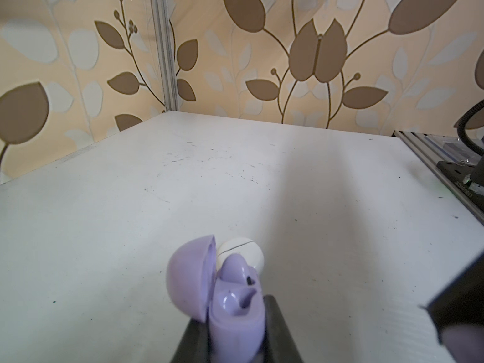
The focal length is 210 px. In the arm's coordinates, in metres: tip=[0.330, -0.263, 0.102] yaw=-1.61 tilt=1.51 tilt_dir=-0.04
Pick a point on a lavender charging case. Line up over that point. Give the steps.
Lavender charging case: pixel (220, 298)
Going straight down, the gripper lands at: (236, 308)
Offset right in the picture ≈ -0.006 m
Offset up in the picture ≈ -0.006 m, ignoring height (the point only appears above the landing spot because of the viewpoint)
Picture right, in the arm's axes = (cos(yaw), sin(yaw)) = (cos(-1.61), sin(-1.61)) = (-0.039, -0.999)
Picture up, in the arm's axes = (-sin(yaw), cos(yaw)) = (0.999, -0.039)
Move = offset right · picture right + offset up · picture up = -0.006 · (-0.039, -0.999) + (-0.006) · (0.999, -0.039) = (-0.006, 0.006) m
New position = tip + move = (0.330, -0.263) + (-0.006, 0.006) = (0.324, -0.257) m
Length of the move = √((-0.006)² + 0.006²) = 0.008 m
Lined up already (within 0.02 m)? 0.008 < 0.02, so yes
